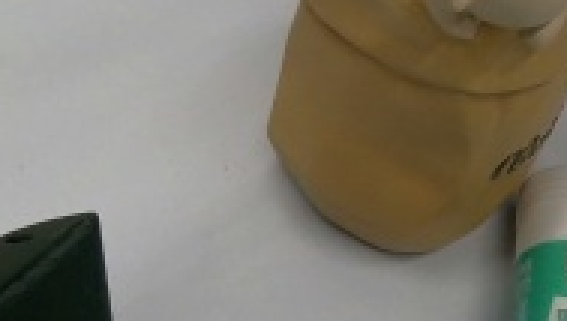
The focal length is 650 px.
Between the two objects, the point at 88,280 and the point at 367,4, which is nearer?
the point at 88,280

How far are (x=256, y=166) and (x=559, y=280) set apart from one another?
9.3 centimetres

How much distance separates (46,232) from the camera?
0.085m

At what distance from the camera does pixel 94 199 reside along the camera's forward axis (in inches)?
7.40

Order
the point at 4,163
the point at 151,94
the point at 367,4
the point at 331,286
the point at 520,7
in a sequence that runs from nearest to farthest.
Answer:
the point at 520,7
the point at 367,4
the point at 331,286
the point at 4,163
the point at 151,94

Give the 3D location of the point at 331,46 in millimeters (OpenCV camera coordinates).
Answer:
(11, -25, 147)

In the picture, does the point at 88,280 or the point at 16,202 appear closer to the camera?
the point at 88,280

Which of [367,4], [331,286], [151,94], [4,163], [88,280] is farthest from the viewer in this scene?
[151,94]

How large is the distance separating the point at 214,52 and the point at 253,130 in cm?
3.7

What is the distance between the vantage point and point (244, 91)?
217 mm

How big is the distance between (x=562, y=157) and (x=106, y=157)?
0.466 ft

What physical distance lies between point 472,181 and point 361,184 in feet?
0.090

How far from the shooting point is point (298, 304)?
168 mm

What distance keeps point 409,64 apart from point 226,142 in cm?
8.2

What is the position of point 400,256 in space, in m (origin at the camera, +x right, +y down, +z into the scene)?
(0.033, 0.027, 0.179)

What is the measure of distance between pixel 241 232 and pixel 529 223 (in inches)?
3.08

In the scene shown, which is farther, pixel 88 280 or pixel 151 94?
pixel 151 94

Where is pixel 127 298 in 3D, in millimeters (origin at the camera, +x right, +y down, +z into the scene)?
(-39, 35, 168)

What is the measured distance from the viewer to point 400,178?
155 mm

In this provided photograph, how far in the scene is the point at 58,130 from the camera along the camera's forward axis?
203mm

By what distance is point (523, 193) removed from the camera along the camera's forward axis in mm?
175

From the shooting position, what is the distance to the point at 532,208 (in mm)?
168

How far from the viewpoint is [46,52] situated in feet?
0.734
